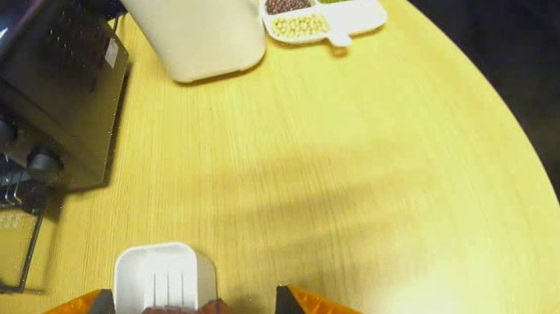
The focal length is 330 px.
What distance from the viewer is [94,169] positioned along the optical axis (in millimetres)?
290

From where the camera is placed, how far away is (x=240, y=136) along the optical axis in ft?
1.04

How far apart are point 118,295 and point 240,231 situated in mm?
114

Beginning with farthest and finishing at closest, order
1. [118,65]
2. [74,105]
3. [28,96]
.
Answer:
1. [118,65]
2. [74,105]
3. [28,96]

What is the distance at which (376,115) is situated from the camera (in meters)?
0.30

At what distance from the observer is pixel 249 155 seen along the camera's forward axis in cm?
30.2

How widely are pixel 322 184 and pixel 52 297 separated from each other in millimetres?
298

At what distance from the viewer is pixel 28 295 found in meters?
0.25

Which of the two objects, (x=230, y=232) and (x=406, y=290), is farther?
(x=230, y=232)

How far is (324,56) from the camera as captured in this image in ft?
1.17

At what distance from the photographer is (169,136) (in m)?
0.34

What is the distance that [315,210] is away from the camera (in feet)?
0.85

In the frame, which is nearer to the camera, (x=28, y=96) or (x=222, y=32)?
(x=28, y=96)

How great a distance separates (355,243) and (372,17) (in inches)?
11.80

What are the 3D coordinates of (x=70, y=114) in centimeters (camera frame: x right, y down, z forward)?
(-19.4, -4.8, 26.1)

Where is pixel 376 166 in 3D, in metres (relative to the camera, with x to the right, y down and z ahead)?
(0.082, 0.009, 0.270)

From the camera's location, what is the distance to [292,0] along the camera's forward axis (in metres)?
0.43

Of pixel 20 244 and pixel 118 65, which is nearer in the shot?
pixel 20 244

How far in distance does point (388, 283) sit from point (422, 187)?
90mm

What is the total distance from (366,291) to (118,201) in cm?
25.2

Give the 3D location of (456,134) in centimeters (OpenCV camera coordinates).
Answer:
(16.4, -2.3, 26.9)

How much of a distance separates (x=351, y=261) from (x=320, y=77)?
0.698ft

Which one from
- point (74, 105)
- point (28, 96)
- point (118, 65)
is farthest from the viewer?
point (118, 65)
